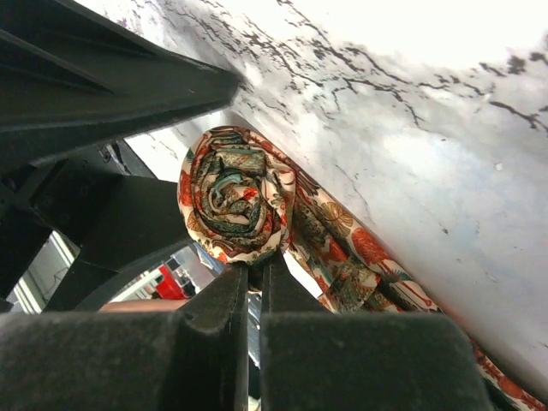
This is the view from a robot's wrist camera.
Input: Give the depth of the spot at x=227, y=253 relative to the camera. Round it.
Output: 12 cm
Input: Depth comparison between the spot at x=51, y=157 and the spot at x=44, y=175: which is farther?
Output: The spot at x=44, y=175
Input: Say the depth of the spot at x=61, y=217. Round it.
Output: 16 cm
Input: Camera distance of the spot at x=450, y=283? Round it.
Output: 10 cm
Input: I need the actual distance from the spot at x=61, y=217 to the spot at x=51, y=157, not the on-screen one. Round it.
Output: 7 cm
